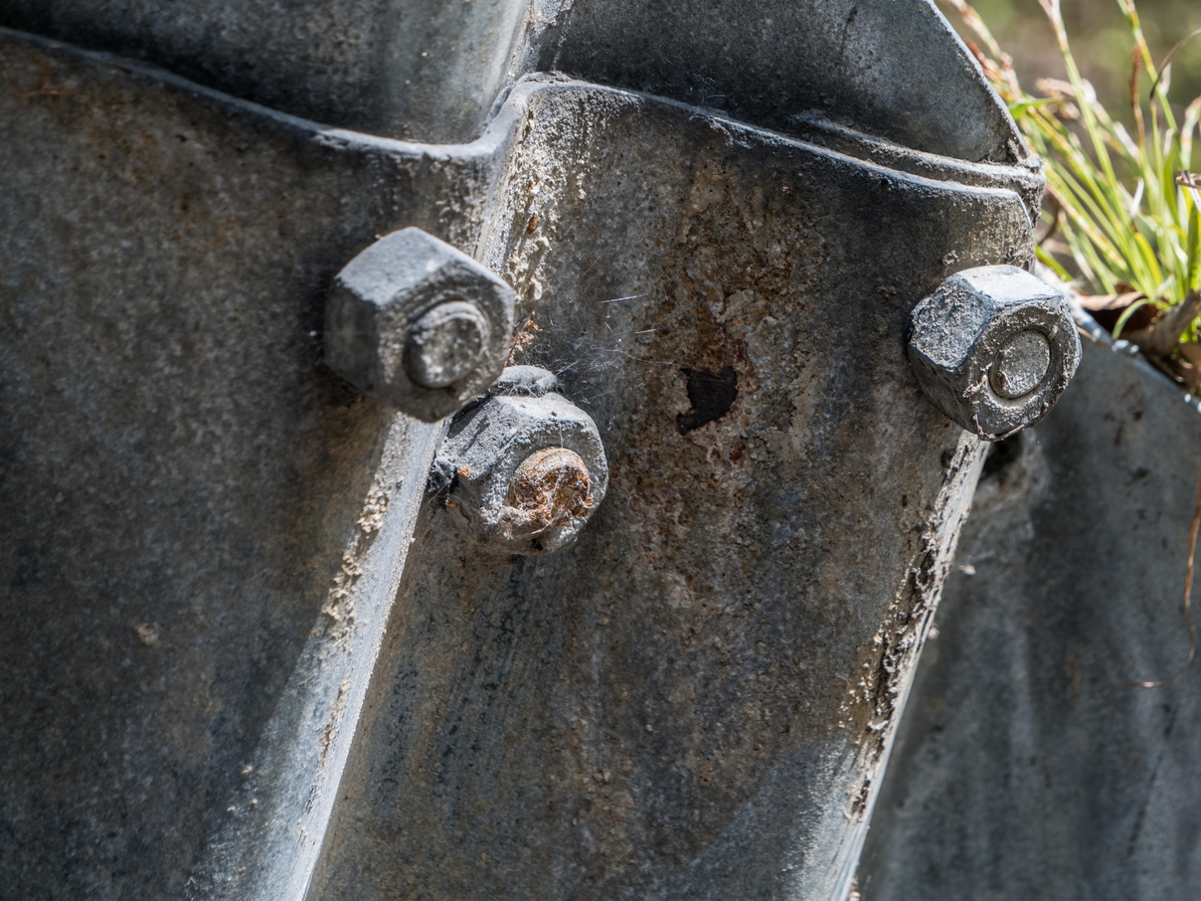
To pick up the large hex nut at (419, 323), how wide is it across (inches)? ~1.3in
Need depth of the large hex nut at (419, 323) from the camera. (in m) ~0.348m
